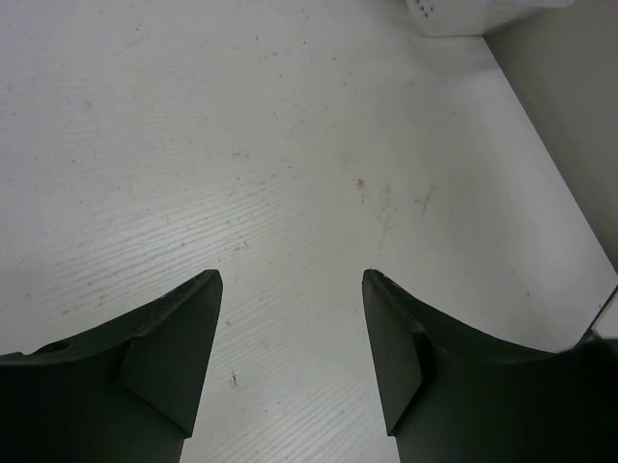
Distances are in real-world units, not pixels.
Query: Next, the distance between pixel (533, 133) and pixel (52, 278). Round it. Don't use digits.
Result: twenty-four inches
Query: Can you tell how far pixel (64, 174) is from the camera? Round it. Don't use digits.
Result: nine inches
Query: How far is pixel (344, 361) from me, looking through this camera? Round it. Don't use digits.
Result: eleven inches
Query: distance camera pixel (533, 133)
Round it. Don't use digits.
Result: twenty-two inches
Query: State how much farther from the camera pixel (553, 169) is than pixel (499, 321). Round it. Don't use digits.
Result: seven inches
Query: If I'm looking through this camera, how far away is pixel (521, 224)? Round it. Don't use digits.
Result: eighteen inches
